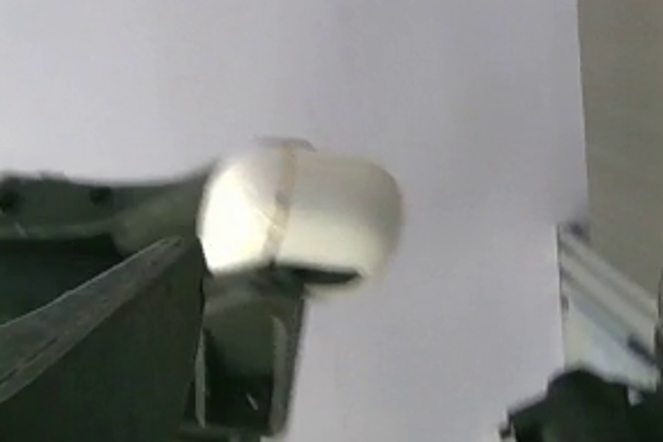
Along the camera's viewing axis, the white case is 20 cm out.
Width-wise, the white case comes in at 3 cm.
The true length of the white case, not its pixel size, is 5 cm.
